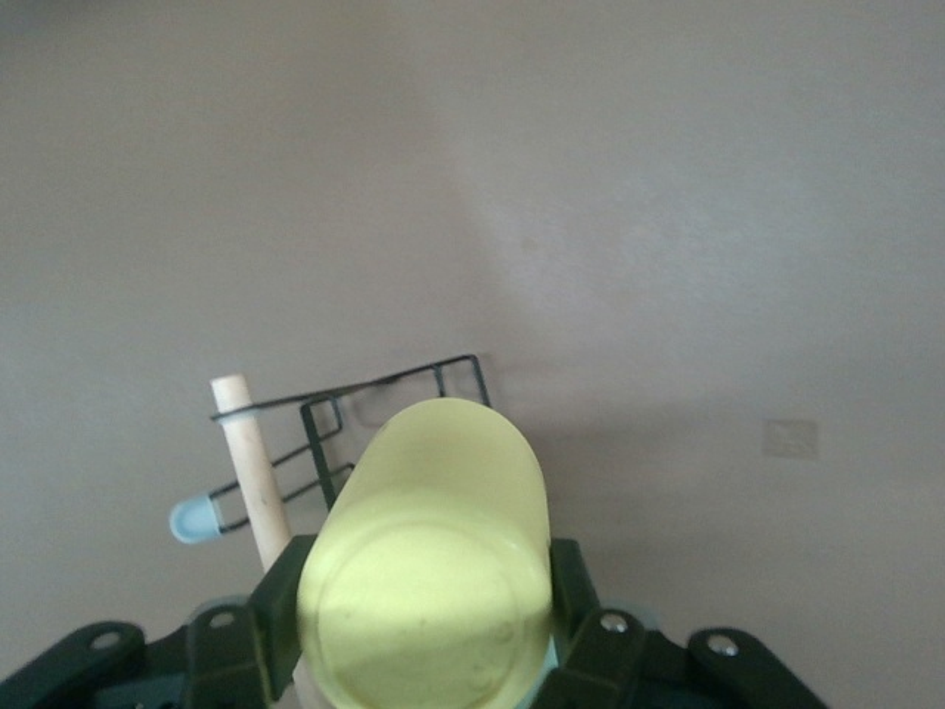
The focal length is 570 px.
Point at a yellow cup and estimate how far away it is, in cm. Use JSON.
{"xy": [424, 590], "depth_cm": 12.3}
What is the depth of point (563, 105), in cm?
36.6
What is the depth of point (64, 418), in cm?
46.2
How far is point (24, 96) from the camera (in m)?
0.459
